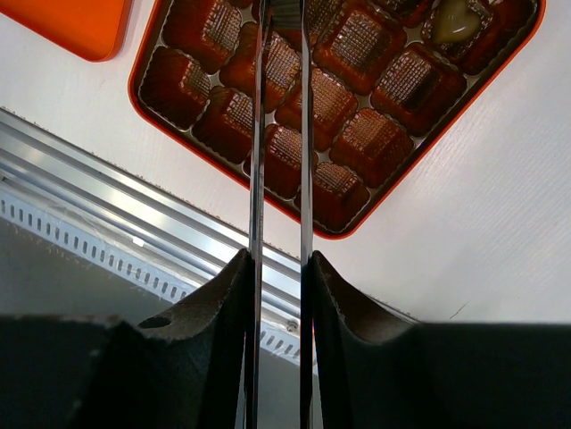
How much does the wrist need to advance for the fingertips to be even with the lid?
approx. 8.0 inches

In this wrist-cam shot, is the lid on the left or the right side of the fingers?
left

